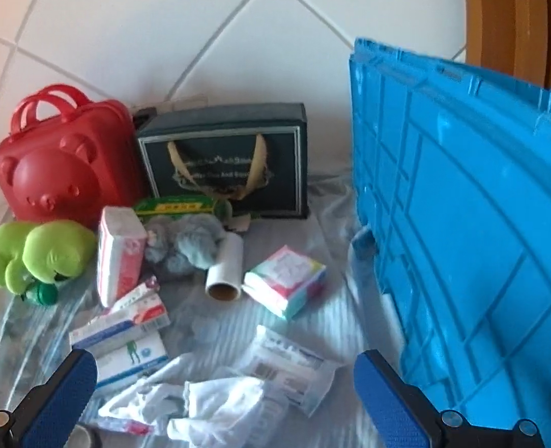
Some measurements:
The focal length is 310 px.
Please tell me the depth of pixel (426, 422) as seen from the camera. I need it in inches. Leave out the unit. 2.6
Please tell me the depth of pixel (70, 32) as seen from the camera. I need it in inches. Leave out the unit. 18.9
Please tell me the depth of pixel (259, 389) as seen from the camera. I need it in inches. Leave out the unit. 9.2
Please tell me the depth of pixel (311, 377) as seen from the camera. I need it in inches. Leave out the unit. 11.6
Please tell me the depth of pixel (411, 287) as seen from the camera. I need it in inches. Leave out the unit. 9.0
Please tell me the depth of pixel (443, 145) as seen from the camera. I need it in inches. Leave out the unit. 6.8
What's the z-distance of pixel (344, 318) from the camera? I need it in inches. Leave out the unit. 14.1
